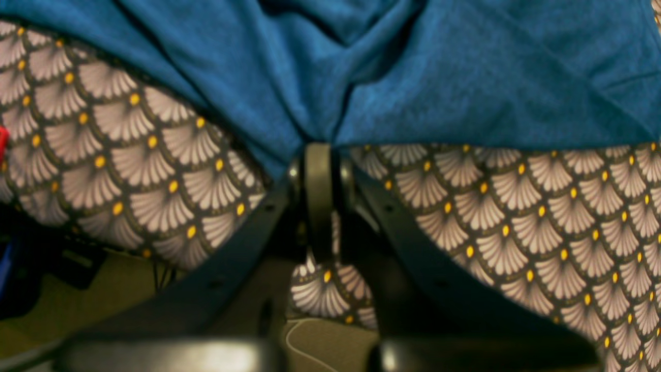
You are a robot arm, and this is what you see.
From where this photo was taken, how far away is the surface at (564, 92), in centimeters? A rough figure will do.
17 centimeters
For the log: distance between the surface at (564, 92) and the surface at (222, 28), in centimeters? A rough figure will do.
20 centimeters
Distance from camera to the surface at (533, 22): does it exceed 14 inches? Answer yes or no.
no
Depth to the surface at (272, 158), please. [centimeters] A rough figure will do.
15 centimeters
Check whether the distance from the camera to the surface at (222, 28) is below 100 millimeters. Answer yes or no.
no
